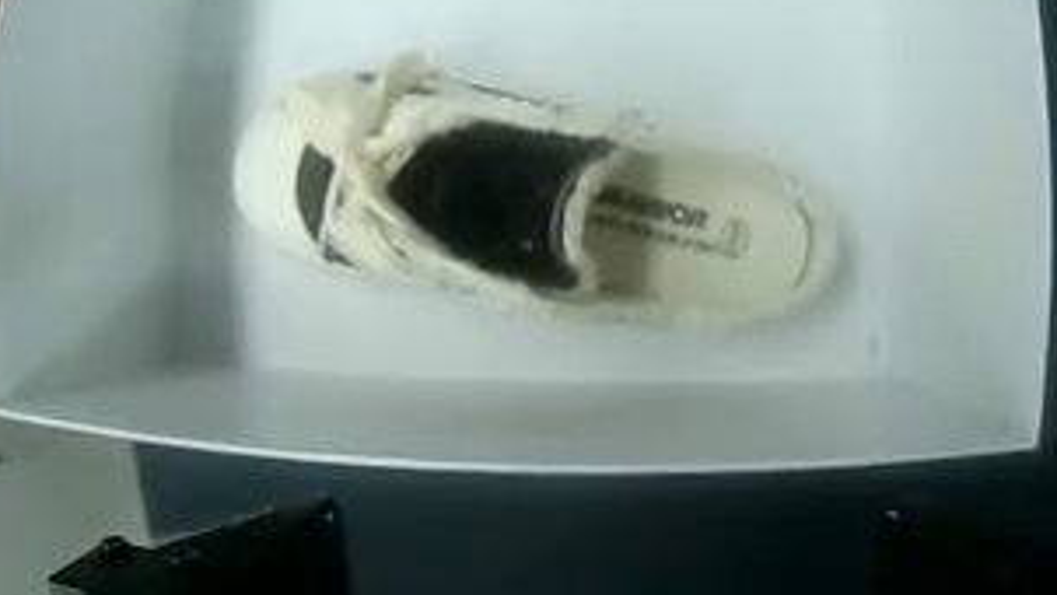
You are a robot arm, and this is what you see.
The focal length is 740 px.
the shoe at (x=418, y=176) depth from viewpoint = 27 centimetres
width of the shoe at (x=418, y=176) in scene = 7 centimetres
